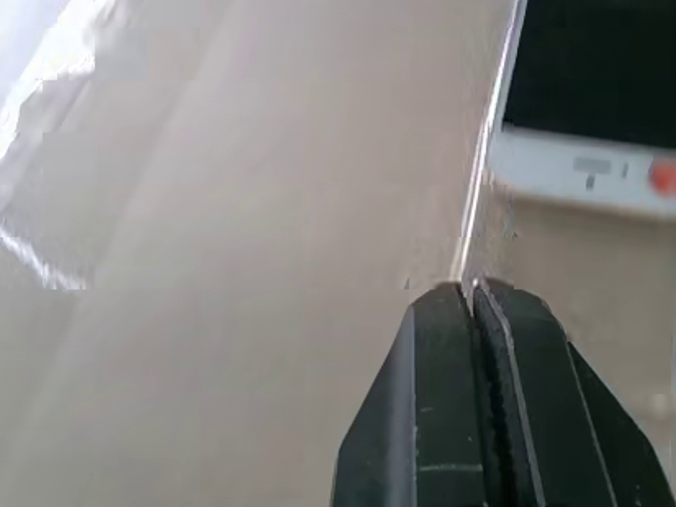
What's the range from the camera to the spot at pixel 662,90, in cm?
15.7cm
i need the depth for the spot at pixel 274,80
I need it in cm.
19.4cm
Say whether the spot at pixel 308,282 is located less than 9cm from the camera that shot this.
no
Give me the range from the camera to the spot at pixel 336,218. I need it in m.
0.174m
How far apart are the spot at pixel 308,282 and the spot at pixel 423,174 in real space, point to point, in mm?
42mm
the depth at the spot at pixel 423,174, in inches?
6.8in
